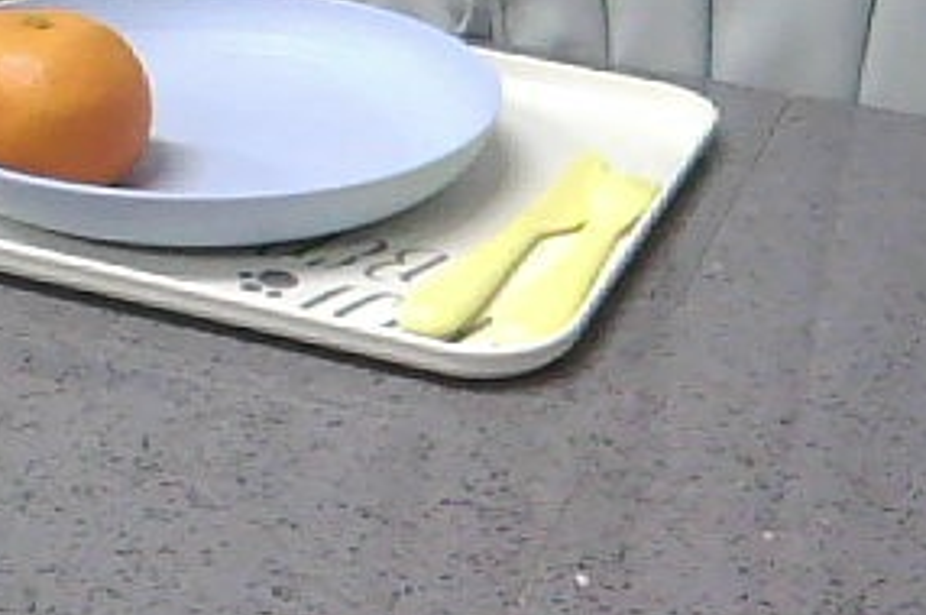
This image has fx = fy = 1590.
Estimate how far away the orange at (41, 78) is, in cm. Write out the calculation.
Physical size ≈ 5.6 cm
Endpoints: (24, 168), (55, 9)
Apparent size = √((55 - 24)² + (168 - 9)²) = 162 px
Depth = focal length · physical size / apparent size = 1590 · 5.6 / 162 = 55.0 cm
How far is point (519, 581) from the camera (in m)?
0.406
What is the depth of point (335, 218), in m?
0.532
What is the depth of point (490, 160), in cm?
63.3
